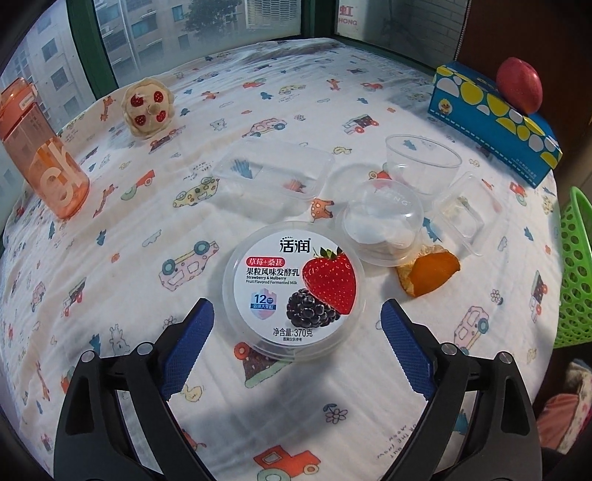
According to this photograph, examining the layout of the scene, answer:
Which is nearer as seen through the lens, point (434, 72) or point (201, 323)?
point (201, 323)

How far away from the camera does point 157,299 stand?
144 mm

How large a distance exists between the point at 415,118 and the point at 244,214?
0.895ft

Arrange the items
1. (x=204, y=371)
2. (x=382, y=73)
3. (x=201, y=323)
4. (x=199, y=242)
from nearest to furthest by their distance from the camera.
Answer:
(x=201, y=323)
(x=204, y=371)
(x=199, y=242)
(x=382, y=73)

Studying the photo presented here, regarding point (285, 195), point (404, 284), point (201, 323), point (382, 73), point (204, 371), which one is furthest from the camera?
point (382, 73)

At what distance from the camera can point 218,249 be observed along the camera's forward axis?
0.165 meters

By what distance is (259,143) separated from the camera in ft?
0.742

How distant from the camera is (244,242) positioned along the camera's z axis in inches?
6.37

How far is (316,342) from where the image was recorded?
0.117 m

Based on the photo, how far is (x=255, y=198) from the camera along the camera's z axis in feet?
0.617

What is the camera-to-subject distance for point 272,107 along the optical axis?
0.876 ft

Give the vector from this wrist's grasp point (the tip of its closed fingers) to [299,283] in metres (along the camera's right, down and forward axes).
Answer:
(0.001, -0.009, 0.002)

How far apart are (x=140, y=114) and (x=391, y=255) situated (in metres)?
0.323

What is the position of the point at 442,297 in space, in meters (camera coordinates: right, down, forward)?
(0.107, 0.043, 0.141)

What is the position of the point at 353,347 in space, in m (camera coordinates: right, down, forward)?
(0.035, 0.068, 0.129)

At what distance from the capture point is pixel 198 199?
0.189 m

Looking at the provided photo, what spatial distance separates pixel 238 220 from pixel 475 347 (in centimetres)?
21.3

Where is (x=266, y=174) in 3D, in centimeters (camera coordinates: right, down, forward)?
(-2.9, -6.0, 20.2)

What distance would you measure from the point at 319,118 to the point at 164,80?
36.8cm

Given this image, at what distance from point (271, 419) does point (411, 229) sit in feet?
0.528

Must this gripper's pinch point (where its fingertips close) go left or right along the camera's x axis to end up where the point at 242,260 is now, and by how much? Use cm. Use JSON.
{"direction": "left", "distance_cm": 3.5}

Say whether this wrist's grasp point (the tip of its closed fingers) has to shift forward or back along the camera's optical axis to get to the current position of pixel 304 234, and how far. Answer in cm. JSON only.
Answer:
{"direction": "forward", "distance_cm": 2.0}

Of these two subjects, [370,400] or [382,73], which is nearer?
[370,400]

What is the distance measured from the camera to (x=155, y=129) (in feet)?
0.804

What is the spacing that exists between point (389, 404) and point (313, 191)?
6.78 inches

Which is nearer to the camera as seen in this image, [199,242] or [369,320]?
[369,320]

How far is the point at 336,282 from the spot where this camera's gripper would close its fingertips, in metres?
0.025
